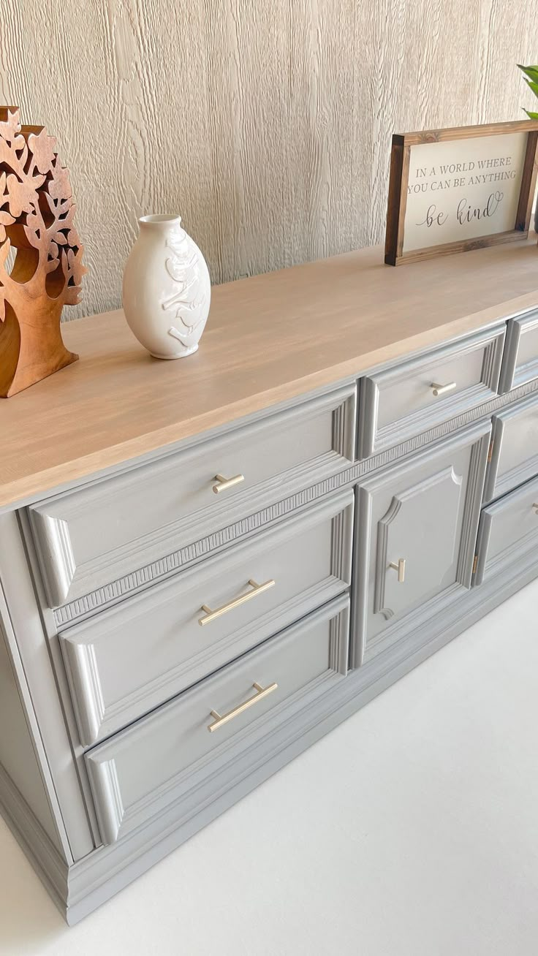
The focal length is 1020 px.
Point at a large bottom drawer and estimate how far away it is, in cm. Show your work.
Pixel: (217, 725)
Edge pixels: (96, 813), (347, 629)
Size in the image = √((347 - 96)² + (813 - 629)²) = 311 px
True size ≈ 51.5 cm
Depth = focal length · true size / size in the image = 1020 · 51.5 / 311 = 168.9 cm
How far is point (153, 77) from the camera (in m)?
1.727
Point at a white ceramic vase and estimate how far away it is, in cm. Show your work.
Pixel: (165, 288)
Edge pixels: (159, 215), (171, 357)
Size in the image = √((171 - 159)² + (357 - 215)²) = 143 px
True size ≈ 20.6 cm
Depth = focal length · true size / size in the image = 1020 · 20.6 / 143 = 146.9 cm
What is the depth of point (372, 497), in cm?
172.8
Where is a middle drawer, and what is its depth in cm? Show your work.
Pixel: (204, 617)
Edge pixels: (72, 697), (350, 528)
Size in the image = √((350 - 72)² + (697 - 528)²) = 325 px
True size ≈ 49.8 cm
Depth = focal length · true size / size in the image = 1020 · 49.8 / 325 = 156.3 cm
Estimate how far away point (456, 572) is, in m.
2.095
